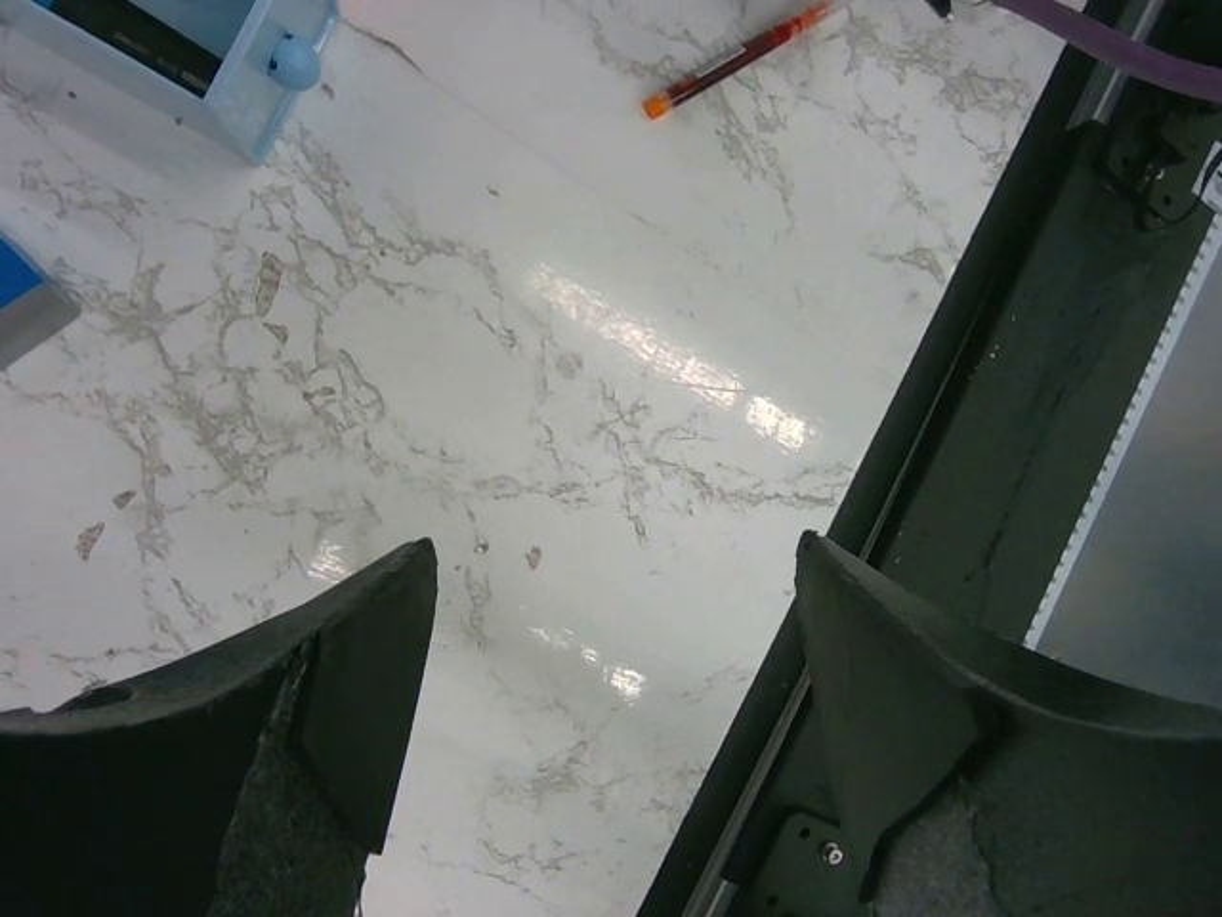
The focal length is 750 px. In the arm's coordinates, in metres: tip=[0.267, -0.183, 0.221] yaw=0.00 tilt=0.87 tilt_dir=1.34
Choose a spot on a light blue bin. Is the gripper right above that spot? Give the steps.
Light blue bin: at (270, 42)
Where the gripper would land: (505, 486)
Offset right in the image ≈ -0.087 m
Offset up in the image ≈ 0.162 m
Image right, in the arm's axes = (cos(yaw), sin(yaw)) = (cos(0.00), sin(0.00)) = (1.000, 0.000)
Image up, in the arm's axes = (-sin(yaw), cos(yaw)) = (0.000, 1.000)
Move = offset right × image right + offset up × image up = -0.087 × (1.000, 0.000) + 0.162 × (0.000, 1.000) = (-0.087, 0.162) m
Goal = tip + move = (0.267, -0.183) + (-0.087, 0.162) = (0.180, -0.021) m
Length of the move = √((-0.087)² + 0.162²) = 0.184 m
Lined up (within 0.02 m)? 0.184 ≥ 0.02, so no
